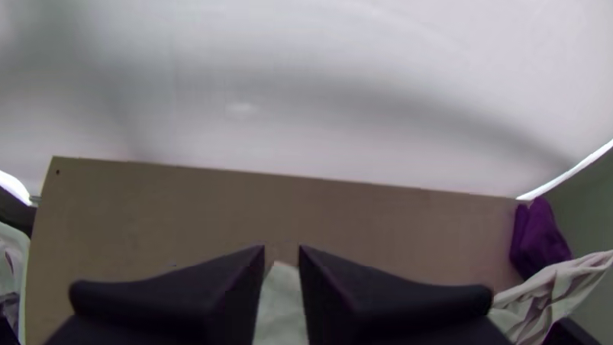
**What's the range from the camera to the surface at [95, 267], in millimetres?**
Roughly 227 millimetres from the viewpoint.

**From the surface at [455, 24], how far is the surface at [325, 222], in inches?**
About 11.5 inches, straight-line.

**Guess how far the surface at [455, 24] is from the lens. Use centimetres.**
About 21.4 centimetres.

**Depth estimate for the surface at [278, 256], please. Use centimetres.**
It's about 30.6 centimetres away.

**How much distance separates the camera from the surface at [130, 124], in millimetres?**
Roughly 306 millimetres from the viewpoint.

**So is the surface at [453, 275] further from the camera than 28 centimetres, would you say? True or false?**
true

